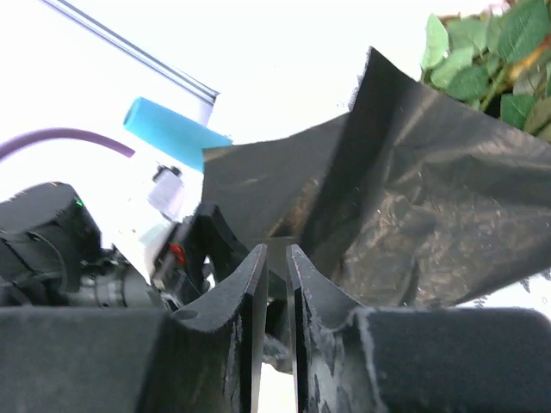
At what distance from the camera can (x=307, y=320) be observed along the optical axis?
6.8 centimetres

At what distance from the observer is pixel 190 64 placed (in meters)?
0.842

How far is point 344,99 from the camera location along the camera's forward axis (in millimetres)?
548

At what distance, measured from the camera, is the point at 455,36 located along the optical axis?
324 mm

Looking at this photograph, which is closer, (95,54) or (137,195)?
(137,195)

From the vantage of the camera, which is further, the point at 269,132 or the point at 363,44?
the point at 269,132

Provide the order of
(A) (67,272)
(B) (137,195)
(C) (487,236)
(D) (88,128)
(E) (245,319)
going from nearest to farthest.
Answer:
(E) (245,319) → (B) (137,195) → (A) (67,272) → (C) (487,236) → (D) (88,128)

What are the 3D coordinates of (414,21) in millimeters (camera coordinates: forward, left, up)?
(494, -201, 280)

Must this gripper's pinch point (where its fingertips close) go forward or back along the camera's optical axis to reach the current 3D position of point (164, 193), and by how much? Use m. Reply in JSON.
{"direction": "forward", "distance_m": 0.074}

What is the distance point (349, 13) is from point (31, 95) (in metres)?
0.655

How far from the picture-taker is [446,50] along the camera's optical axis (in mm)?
328

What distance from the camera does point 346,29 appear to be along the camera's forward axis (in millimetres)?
597

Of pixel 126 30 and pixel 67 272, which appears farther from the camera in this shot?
pixel 126 30

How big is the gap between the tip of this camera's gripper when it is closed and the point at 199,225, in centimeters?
14.8

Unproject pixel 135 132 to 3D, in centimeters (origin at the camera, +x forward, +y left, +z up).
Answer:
(64.7, 27.7, 15.1)

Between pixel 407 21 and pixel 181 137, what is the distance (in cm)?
45.2

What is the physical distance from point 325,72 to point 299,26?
10.7cm

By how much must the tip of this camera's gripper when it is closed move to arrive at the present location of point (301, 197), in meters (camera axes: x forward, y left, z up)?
(0.392, -0.038, 0.040)

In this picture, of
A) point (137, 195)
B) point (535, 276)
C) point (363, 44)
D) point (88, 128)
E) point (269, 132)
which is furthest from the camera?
point (88, 128)

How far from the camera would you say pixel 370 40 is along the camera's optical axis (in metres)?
0.549

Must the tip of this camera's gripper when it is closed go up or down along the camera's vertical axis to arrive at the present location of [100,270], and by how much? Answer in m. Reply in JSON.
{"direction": "down", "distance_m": 0.029}

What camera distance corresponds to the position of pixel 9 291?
0.250 metres

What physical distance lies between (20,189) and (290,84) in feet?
1.947

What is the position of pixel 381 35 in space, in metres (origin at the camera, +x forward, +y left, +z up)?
(0.533, -0.164, 0.278)

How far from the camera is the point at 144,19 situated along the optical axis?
0.719 meters

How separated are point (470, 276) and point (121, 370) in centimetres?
35.5

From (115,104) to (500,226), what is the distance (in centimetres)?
82.1
